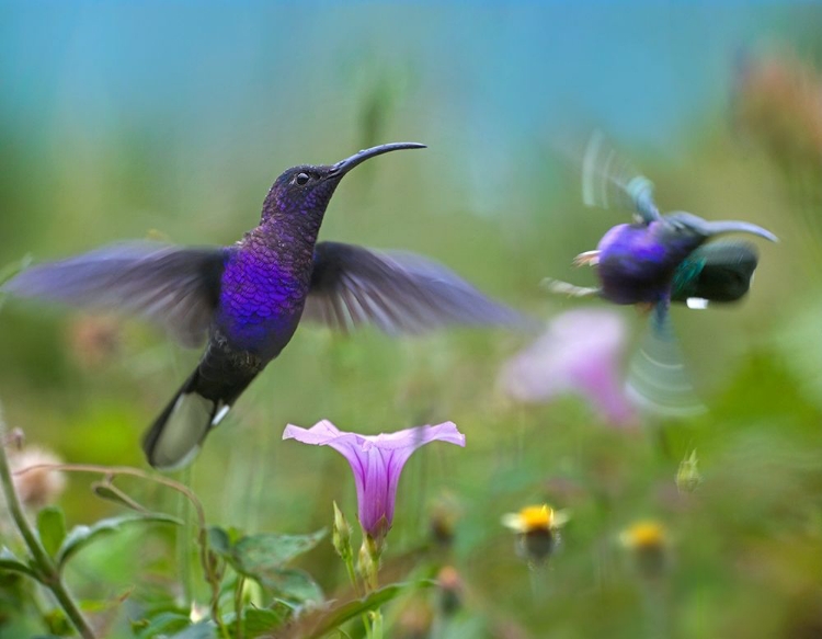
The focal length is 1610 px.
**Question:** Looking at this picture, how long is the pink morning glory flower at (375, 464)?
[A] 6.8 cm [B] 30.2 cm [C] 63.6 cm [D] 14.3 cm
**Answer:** [A] 6.8 cm

